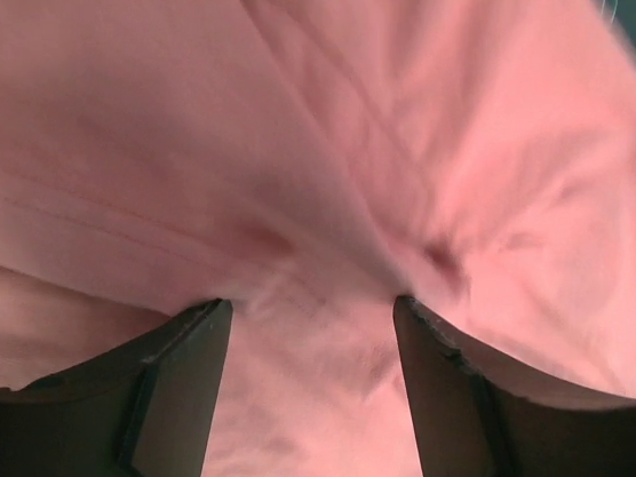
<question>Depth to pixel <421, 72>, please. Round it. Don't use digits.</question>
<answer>Fifteen centimetres</answer>
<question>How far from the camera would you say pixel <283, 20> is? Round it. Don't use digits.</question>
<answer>Twelve centimetres</answer>
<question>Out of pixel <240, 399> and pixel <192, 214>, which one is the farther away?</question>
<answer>Pixel <240, 399></answer>
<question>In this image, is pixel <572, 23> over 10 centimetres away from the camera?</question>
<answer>Yes</answer>
